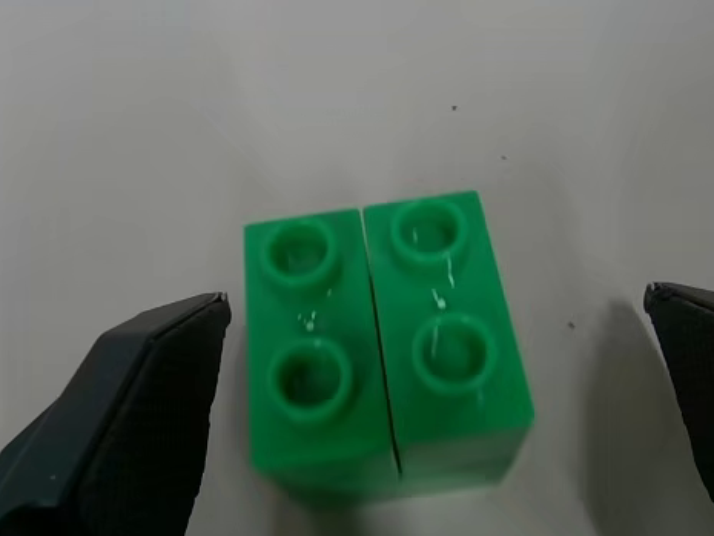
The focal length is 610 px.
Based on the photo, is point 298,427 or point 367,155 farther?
point 367,155

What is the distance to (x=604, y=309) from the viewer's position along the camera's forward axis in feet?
0.36

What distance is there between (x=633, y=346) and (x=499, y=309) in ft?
0.14

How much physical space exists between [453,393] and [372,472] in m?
0.02

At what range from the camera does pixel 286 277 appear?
0.275ft

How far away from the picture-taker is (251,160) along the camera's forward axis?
138mm

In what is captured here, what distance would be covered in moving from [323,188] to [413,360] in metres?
0.07

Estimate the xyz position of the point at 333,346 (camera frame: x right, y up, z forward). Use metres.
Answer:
(-0.003, -0.010, 0.078)

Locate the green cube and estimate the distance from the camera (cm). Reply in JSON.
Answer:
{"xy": [384, 346], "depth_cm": 7.9}

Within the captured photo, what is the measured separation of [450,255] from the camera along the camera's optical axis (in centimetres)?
8.1

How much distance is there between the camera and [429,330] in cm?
7.6

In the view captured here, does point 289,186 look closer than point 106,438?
No

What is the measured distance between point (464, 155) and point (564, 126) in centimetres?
2.4

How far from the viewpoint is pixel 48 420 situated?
0.208ft

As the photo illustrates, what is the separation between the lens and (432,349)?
0.253ft

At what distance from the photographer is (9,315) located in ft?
0.41

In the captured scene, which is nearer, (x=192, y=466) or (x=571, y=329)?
(x=192, y=466)

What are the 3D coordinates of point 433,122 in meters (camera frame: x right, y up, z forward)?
(0.018, 0.033, 0.138)
